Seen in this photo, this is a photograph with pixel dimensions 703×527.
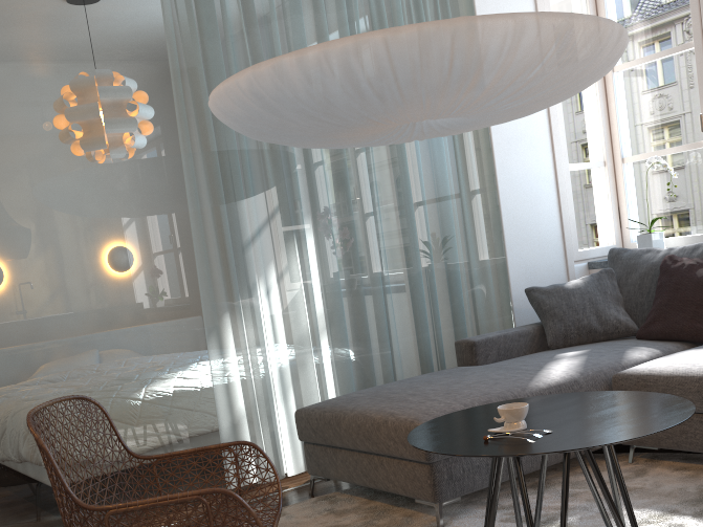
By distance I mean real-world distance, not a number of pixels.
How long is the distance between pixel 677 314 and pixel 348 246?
62.5 inches

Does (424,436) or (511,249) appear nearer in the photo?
(424,436)

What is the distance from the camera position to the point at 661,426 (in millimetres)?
2411

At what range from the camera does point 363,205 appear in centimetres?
462

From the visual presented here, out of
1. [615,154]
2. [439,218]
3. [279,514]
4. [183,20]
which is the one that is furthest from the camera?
[615,154]

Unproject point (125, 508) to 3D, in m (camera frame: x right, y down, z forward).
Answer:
(-0.64, 0.69, 2.56)

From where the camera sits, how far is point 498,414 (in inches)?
115

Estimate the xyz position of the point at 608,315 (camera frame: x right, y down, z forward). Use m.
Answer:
(1.28, 0.26, 4.59)

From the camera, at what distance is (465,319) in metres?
4.93

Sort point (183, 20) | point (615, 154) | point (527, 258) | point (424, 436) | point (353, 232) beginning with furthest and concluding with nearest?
point (615, 154), point (527, 258), point (353, 232), point (183, 20), point (424, 436)

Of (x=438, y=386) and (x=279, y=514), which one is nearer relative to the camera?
(x=279, y=514)

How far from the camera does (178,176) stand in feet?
13.5

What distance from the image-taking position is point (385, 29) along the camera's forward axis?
2673 mm

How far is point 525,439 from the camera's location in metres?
2.50

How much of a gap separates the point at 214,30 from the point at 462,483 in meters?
2.28

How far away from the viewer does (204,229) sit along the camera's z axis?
415cm

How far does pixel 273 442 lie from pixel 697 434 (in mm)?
1867

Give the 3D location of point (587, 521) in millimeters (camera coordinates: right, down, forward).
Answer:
(821, 894, 3132)

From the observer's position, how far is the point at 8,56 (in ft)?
12.4

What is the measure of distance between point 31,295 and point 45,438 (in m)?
1.03

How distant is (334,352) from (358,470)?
0.87m

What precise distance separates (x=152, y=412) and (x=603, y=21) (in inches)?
93.4

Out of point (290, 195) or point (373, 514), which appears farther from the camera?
point (290, 195)
